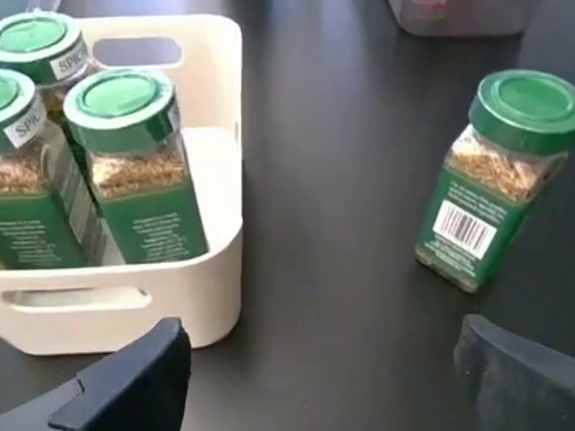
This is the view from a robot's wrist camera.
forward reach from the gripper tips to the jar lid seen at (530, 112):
9.5 centimetres
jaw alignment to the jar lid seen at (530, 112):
8.9 centimetres to the right; 4.9 centimetres up
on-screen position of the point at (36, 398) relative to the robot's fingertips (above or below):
below
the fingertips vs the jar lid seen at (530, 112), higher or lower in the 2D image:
lower
